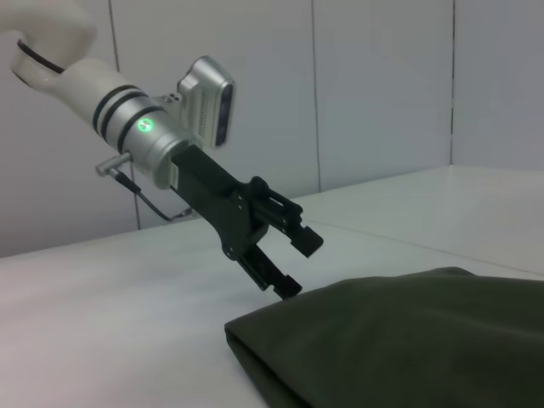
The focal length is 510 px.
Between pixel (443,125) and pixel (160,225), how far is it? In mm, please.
Looks like 757 millimeters.

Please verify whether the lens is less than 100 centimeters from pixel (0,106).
yes

